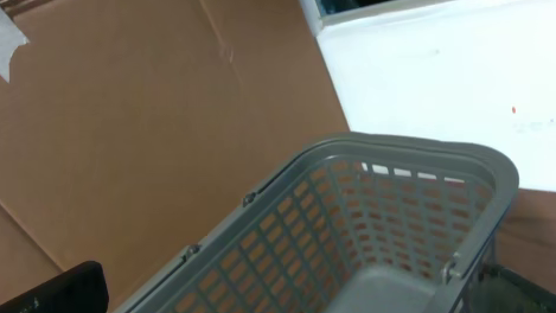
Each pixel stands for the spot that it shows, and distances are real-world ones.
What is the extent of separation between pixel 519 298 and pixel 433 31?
0.646 metres

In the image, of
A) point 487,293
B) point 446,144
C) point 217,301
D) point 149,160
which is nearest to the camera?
point 487,293

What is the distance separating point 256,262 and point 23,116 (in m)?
0.335

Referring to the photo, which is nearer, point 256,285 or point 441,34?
point 256,285

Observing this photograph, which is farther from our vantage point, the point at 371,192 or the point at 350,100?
the point at 350,100

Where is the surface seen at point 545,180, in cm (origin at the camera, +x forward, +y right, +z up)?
(67.1, 47.7, -4.3)

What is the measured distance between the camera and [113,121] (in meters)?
0.522

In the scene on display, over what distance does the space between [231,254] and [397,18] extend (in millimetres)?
483

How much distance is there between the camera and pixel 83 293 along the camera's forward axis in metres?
0.087

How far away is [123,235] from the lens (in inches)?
21.44

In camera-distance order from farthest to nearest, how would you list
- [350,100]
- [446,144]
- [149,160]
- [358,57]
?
1. [350,100]
2. [358,57]
3. [149,160]
4. [446,144]

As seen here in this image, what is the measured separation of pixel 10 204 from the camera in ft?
1.473

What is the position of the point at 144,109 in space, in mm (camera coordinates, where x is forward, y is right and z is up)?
(550, -190, 67)

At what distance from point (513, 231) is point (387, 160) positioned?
0.313m

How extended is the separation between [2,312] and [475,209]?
44.9 cm

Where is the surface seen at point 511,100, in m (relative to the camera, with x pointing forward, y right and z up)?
(0.622, 0.386, 0.093)

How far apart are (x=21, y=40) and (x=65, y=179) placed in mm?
171

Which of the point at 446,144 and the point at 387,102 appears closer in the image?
the point at 446,144

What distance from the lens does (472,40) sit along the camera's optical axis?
606 millimetres

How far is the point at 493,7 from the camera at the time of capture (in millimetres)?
560

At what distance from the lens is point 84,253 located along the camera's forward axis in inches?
20.12

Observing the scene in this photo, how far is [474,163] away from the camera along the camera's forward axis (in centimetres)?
40.2

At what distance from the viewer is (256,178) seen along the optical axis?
27.69 inches
